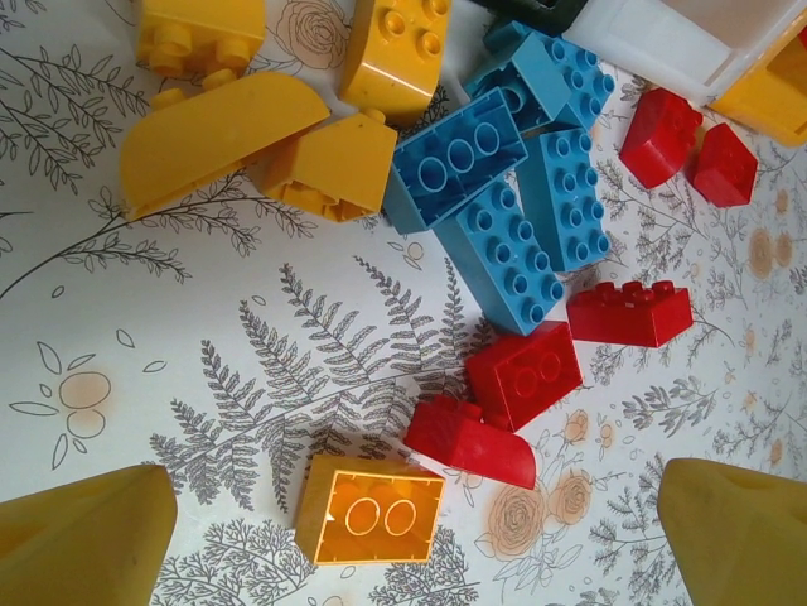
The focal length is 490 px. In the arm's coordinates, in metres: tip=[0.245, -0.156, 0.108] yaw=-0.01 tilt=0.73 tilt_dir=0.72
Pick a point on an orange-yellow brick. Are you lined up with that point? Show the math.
Orange-yellow brick: at (189, 37)
Spot straight below the gripper: (266, 405)
Gap right in the image ≈ -0.029 m
Gap up in the image ≈ 0.110 m
Image right, in the arm's axes = (cos(yaw), sin(yaw)) = (cos(-0.01), sin(-0.01)) = (1.000, -0.010)
Image up, in the arm's axes = (-sin(yaw), cos(yaw)) = (0.010, 1.000)
Move = gap right × image right + gap up × image up = -0.029 × (1.000, -0.010) + 0.110 × (0.010, 1.000) = (-0.028, 0.110) m
Target = tip + move = (0.245, -0.156) + (-0.028, 0.110) = (0.217, -0.046) m
Length of the move = √((-0.028)² + 0.110²) = 0.114 m
Lined up (within 0.02 m)? 0.114 ≥ 0.02, so no
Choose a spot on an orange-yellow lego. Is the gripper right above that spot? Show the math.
Orange-yellow lego: at (366, 511)
Spot straight below the gripper: (266, 405)
Gap right in the image ≈ 0.029 m
Gap up in the image ≈ -0.039 m
Image right, in the arm's axes = (cos(yaw), sin(yaw)) = (cos(-0.01), sin(-0.01)) = (1.000, -0.010)
Image up, in the arm's axes = (-sin(yaw), cos(yaw)) = (0.010, 1.000)
Move = gap right × image right + gap up × image up = 0.029 × (1.000, -0.010) + (-0.039) × (0.010, 1.000) = (0.029, -0.039) m
Target = tip + move = (0.245, -0.156) + (0.029, -0.039) = (0.274, -0.195) m
Length of the move = √(0.029² + (-0.039)²) = 0.049 m
Lined up (within 0.02 m)? 0.049 ≥ 0.02, so no
